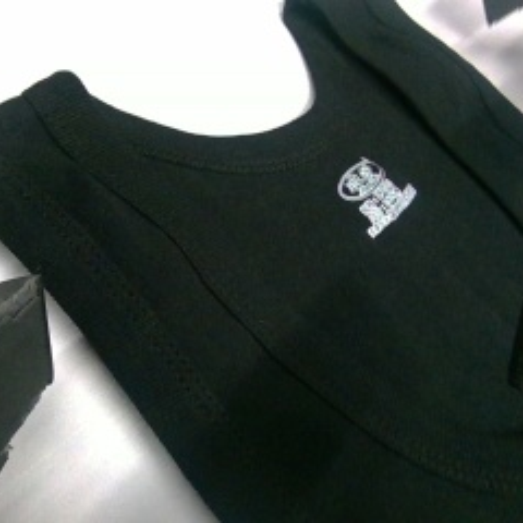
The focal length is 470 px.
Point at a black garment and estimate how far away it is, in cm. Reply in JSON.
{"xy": [299, 338], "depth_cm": 12.8}
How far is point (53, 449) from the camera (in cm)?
10.0
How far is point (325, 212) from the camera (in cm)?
15.3
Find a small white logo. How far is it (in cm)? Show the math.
Location: (365, 186)
Edge pixels: (349, 169), (396, 217)
Apparent span = √((396 − 349)² + (217 − 169)²) = 67 px
Real span ≈ 2.3 cm
Depth = focal length × real span / apparent span = 470 × 2.3 / 67 = 16.1 cm
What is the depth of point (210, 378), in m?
0.12
